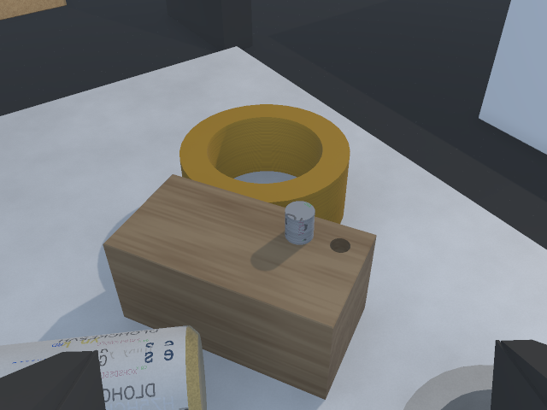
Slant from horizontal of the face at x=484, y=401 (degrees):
90 deg
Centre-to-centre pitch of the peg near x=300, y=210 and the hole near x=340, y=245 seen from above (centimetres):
2.2 cm
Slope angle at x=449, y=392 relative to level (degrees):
0 deg
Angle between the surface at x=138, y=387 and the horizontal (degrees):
28 deg
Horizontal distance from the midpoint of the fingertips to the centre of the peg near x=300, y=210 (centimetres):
14.9 cm
